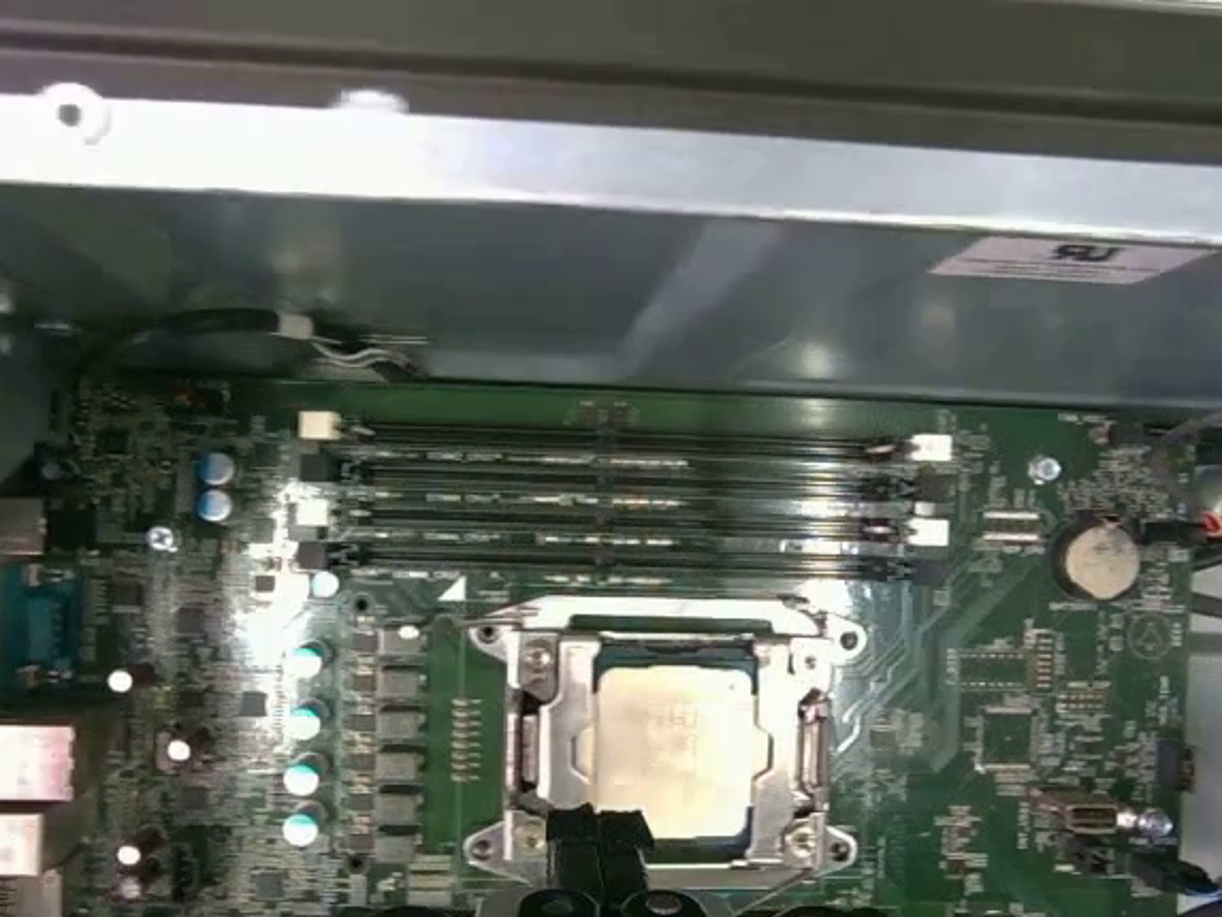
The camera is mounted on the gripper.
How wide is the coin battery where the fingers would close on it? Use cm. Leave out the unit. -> 2.3
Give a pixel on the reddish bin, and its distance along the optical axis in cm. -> No reddish bin visible.
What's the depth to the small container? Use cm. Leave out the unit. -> Not in this picture.
